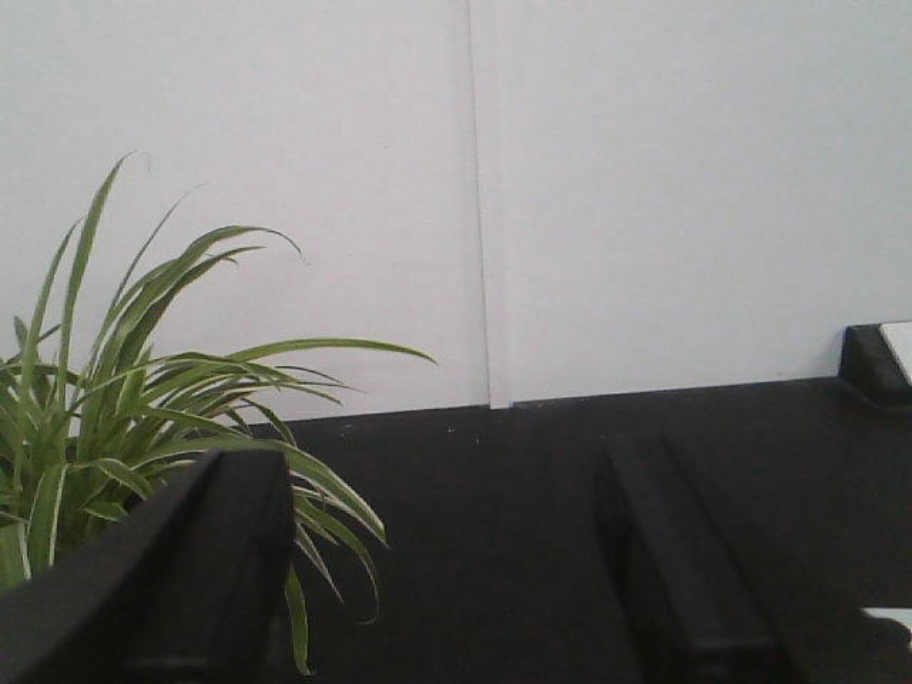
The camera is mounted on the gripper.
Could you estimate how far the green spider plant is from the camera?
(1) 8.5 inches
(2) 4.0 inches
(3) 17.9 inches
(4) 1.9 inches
(3)

